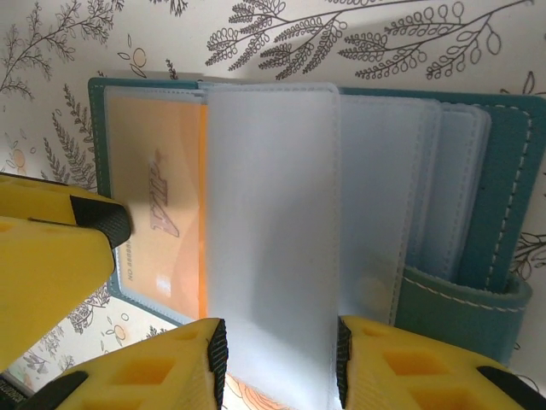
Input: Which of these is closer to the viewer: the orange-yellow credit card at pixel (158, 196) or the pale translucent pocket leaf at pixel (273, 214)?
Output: the pale translucent pocket leaf
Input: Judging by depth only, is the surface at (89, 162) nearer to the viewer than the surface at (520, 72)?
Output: no
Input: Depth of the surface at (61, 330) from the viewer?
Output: around 0.223 m
